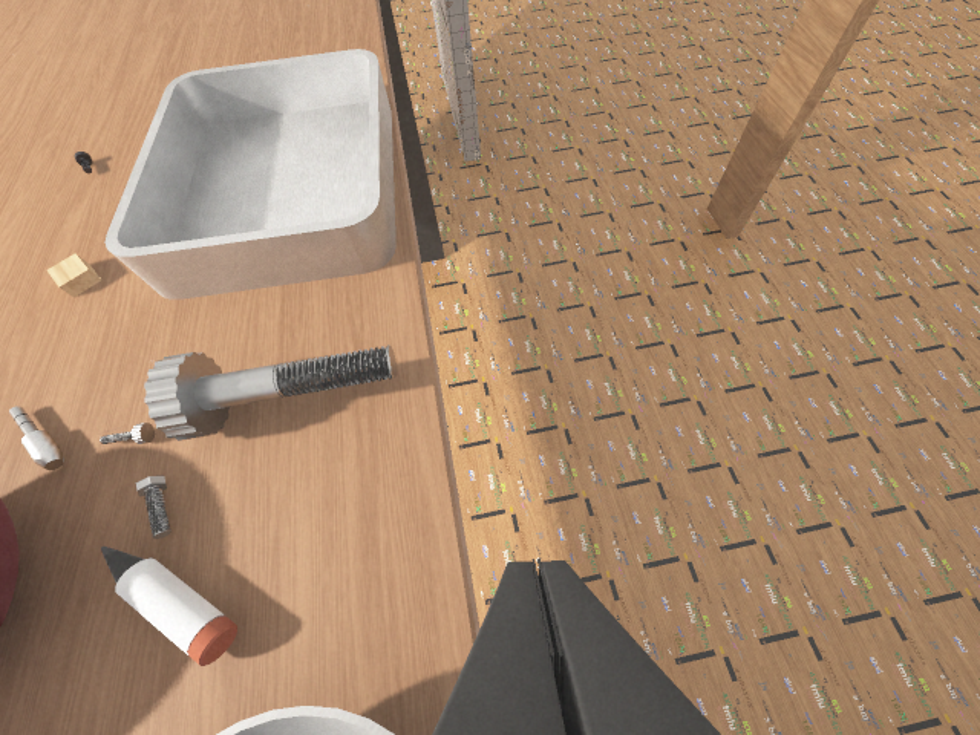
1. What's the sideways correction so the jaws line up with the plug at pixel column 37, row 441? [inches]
Left: 10.7 in
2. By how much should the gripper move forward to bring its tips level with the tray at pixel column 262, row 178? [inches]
10.7 in
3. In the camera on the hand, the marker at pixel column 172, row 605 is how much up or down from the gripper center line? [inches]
Down: 2.4 in
